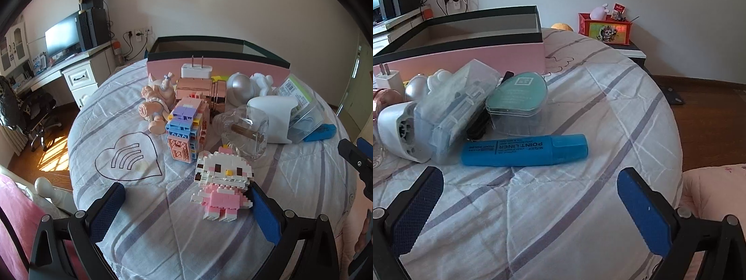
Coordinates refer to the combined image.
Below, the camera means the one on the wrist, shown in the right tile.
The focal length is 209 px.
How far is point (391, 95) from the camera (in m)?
0.205
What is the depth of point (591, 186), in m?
0.140
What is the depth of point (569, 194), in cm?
13.6
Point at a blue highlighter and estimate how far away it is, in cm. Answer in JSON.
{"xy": [524, 150], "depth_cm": 15.9}
